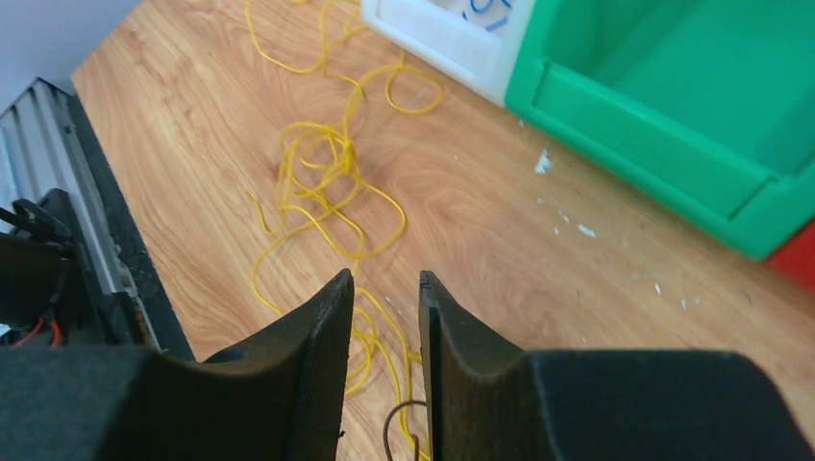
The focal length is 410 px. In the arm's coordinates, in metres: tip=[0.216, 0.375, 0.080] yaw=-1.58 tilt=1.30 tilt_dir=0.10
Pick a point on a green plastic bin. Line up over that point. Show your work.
Green plastic bin: pixel (666, 84)
Where the gripper would land: (441, 318)
Error right in the picture: about 0.122 m
Error up in the picture: about 0.106 m
Picture right, in the arm's axes = (cos(yaw), sin(yaw)) = (cos(-1.58), sin(-1.58)) = (-0.009, -1.000)
Picture up, in the arm's axes = (-sin(yaw), cos(yaw)) = (1.000, -0.009)
Move = error right * picture right + error up * picture up = 0.122 * (-0.009, -1.000) + 0.106 * (1.000, -0.009) = (0.105, -0.123) m
New position = tip + move = (0.216, 0.375) + (0.105, -0.123) = (0.321, 0.252) m
Distance to move = sqrt(0.105^2 + (-0.123)^2) = 0.162 m
Already lined up (within 0.02 m)? 0.162 >= 0.02, so no
